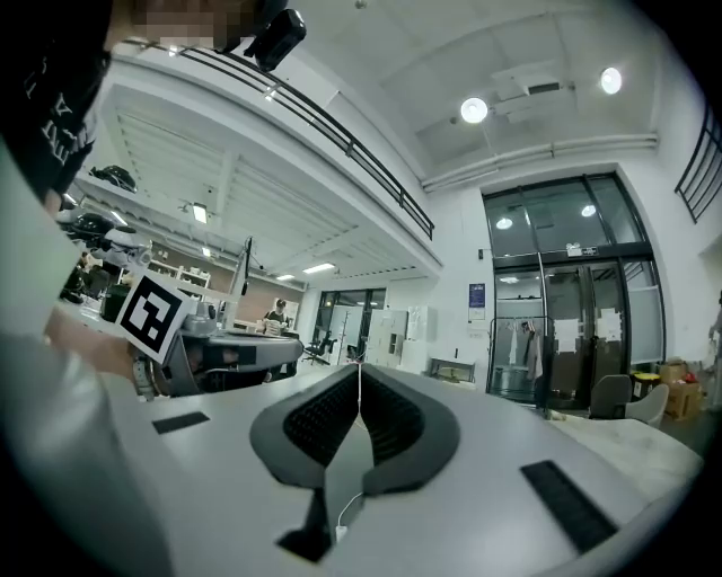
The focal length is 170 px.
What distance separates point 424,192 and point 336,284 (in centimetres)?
382.8

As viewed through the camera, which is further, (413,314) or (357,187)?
(413,314)

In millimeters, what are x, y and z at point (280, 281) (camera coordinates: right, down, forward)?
(-2895, -81, 5700)

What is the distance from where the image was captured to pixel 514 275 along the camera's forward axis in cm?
251.7

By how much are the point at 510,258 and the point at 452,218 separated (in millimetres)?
1517

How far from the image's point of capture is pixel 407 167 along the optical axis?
3.530 meters

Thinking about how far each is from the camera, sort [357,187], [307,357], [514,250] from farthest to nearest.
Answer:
[307,357]
[514,250]
[357,187]

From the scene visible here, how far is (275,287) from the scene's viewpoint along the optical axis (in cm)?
598.3

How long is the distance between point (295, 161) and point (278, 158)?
0.510 feet

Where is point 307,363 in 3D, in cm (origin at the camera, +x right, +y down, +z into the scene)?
(-163.5, 239.6, 469.8)

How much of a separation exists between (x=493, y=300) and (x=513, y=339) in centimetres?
74.7

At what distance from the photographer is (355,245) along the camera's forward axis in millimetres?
3136

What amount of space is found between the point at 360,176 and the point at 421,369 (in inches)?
115.97

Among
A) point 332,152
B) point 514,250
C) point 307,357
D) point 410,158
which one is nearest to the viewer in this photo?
point 332,152

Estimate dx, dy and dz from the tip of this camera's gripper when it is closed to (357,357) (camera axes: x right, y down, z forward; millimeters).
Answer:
(-136, 2045, 4466)

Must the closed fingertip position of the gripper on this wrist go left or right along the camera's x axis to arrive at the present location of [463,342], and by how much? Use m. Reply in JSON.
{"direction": "right", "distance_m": 1.781}

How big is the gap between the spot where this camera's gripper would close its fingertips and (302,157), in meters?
1.839

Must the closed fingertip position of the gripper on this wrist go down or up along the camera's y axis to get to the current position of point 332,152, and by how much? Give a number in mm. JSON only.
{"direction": "up", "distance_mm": 1386}

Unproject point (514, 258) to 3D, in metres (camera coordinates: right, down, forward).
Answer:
(2.824, -0.459, 2.518)

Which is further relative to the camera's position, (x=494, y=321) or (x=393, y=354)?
(x=393, y=354)

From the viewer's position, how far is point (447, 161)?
3.826 m

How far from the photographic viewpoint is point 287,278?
5586mm

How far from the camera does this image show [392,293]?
4.075m

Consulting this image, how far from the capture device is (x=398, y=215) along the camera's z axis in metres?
2.187

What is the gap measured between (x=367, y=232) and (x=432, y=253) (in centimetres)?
133.7

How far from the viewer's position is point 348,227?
261.6cm

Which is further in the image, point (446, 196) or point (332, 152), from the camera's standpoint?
point (446, 196)
